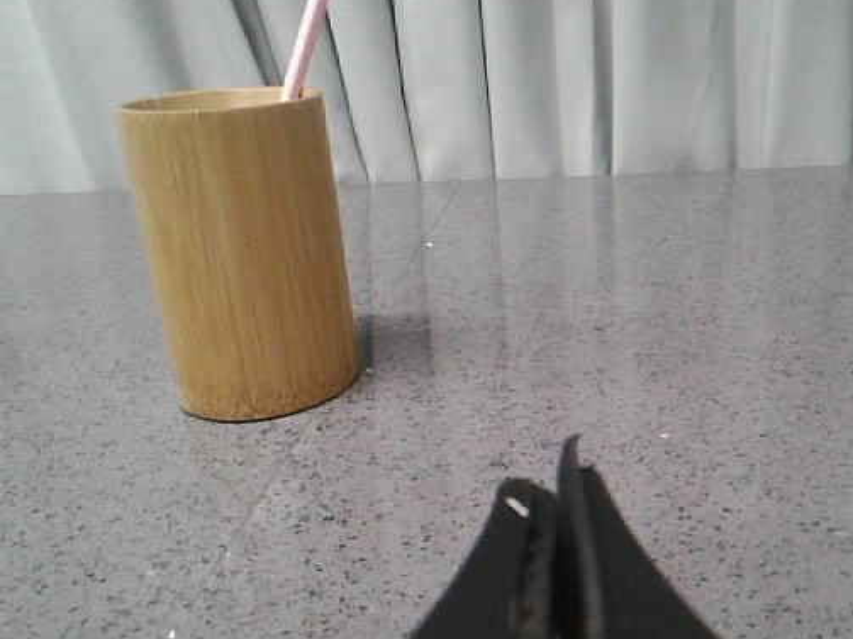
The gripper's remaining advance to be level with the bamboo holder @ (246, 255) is 22cm.
